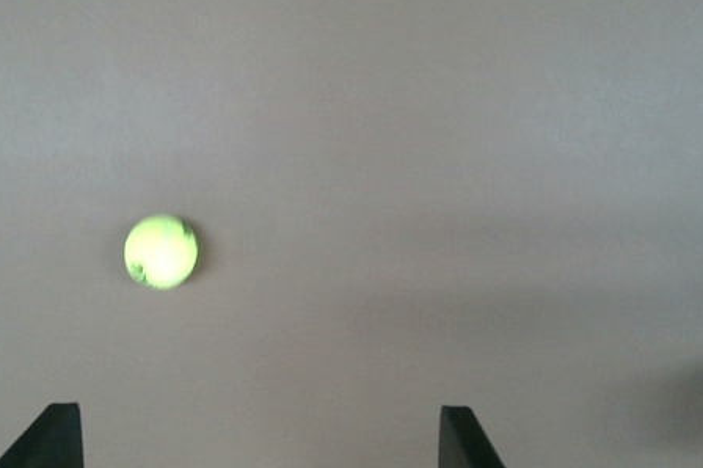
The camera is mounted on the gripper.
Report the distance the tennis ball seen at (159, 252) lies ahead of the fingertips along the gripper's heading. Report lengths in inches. 16.1
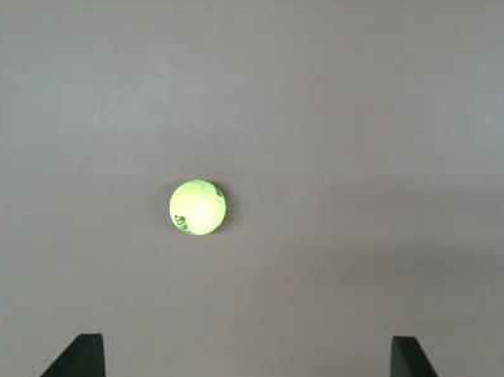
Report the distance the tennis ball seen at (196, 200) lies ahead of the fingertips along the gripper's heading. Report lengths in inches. 16.8
